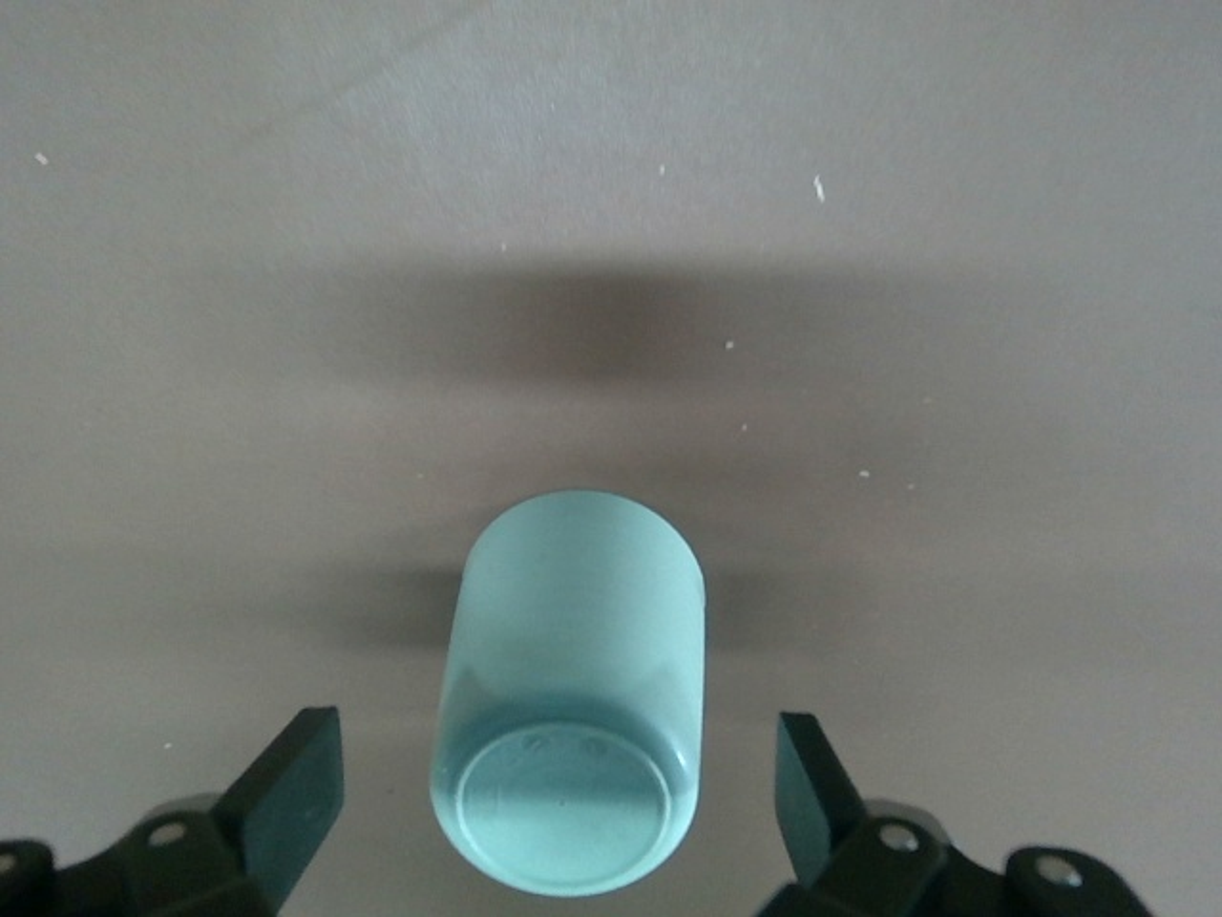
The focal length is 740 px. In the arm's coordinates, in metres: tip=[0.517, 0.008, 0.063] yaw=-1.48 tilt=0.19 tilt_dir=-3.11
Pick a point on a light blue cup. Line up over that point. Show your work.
Light blue cup: at (566, 759)
Going straight down, the gripper lands at: (567, 730)
Error right in the image ≈ 0.002 m
Error up in the image ≈ 0.009 m, ignoring height (the point only appears below the landing spot because of the viewpoint)
Image right, in the arm's axes = (cos(yaw), sin(yaw)) = (cos(-1.48), sin(-1.48)) = (0.091, -0.996)
Image up, in the arm's axes = (-sin(yaw), cos(yaw)) = (0.996, 0.091)
Move = error right × image right + error up × image up = 0.002 × (0.091, -0.996) + 0.009 × (0.996, 0.091) = (0.009, -0.001) m
New position = tip + move = (0.517, 0.008) + (0.009, -0.001) = (0.526, 0.007) m
Length of the move = √(0.009² + (-0.001)²) = 0.009 m
Lined up already (within 0.02 m)? 0.009 < 0.02, so yes
